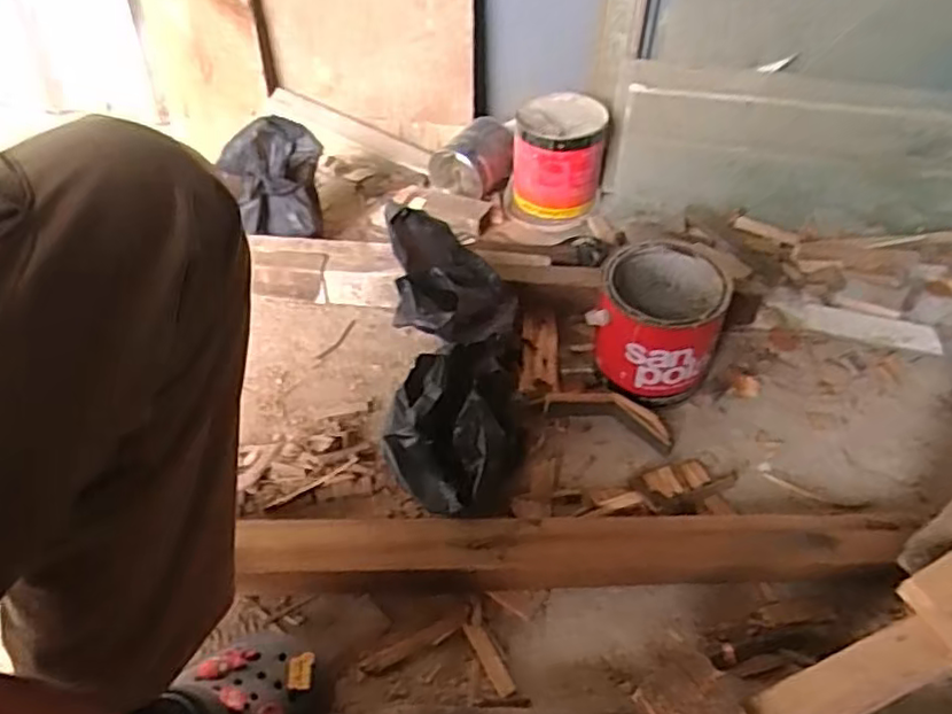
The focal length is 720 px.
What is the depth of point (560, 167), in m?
1.161
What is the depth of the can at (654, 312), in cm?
91.9
